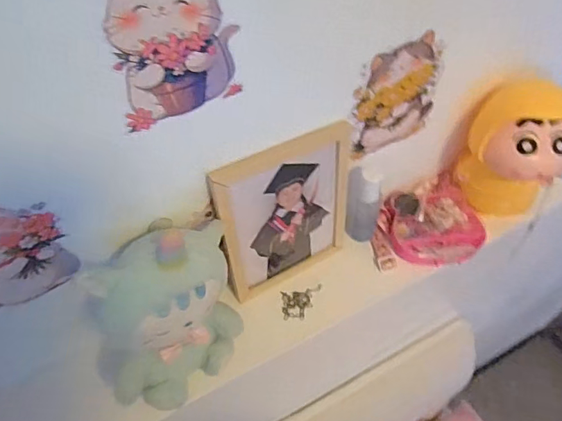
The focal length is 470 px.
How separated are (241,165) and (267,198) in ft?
0.210

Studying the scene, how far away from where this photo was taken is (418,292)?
0.879 metres

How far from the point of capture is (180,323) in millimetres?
479

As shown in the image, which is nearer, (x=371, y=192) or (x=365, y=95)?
(x=365, y=95)

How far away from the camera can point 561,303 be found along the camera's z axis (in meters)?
1.627

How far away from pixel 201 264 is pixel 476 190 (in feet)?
1.447

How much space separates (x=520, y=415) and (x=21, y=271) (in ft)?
5.982

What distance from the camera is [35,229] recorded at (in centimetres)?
43.5

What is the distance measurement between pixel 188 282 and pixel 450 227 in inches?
16.19

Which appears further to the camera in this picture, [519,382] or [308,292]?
[519,382]

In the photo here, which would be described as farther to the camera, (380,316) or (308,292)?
(380,316)

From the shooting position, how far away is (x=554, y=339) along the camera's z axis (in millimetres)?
1701

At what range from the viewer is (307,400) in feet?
2.759

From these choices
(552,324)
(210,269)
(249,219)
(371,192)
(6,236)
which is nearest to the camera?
(6,236)

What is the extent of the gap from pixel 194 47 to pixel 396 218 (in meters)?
0.425

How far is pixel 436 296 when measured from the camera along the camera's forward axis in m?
0.902

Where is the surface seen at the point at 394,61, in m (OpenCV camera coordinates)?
(0.124, -0.163, 0.516)

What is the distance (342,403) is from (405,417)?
0.600 ft

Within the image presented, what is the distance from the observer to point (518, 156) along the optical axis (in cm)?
60.1

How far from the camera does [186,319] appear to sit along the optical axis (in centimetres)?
48.1

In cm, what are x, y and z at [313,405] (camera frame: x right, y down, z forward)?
(5.8, 35.1, 85.2)

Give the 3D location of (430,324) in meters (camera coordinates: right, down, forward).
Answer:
(0.289, 0.220, 0.913)

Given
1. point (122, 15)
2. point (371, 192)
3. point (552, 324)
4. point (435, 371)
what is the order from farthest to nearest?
point (552, 324)
point (435, 371)
point (371, 192)
point (122, 15)
